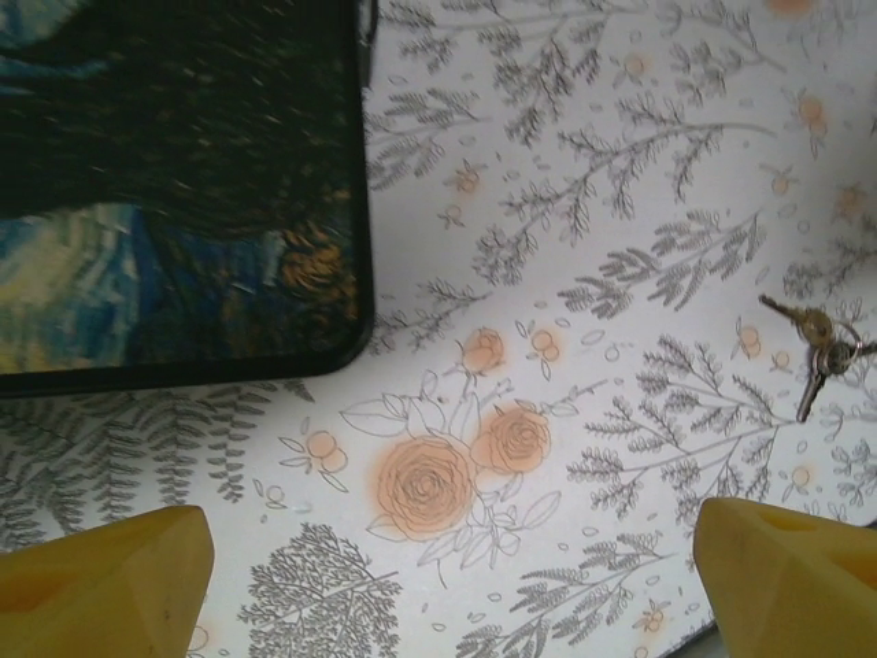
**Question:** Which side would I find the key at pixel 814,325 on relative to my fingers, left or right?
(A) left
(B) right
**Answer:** (B) right

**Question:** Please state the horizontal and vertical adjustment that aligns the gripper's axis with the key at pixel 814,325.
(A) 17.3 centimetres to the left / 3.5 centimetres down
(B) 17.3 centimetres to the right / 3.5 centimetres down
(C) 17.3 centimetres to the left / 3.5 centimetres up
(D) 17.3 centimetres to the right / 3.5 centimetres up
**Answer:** (B) 17.3 centimetres to the right / 3.5 centimetres down

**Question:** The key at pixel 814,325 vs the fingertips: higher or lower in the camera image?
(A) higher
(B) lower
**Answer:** (A) higher

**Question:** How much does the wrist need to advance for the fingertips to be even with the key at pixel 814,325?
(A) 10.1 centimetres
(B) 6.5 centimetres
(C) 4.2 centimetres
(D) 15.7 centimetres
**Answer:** (D) 15.7 centimetres

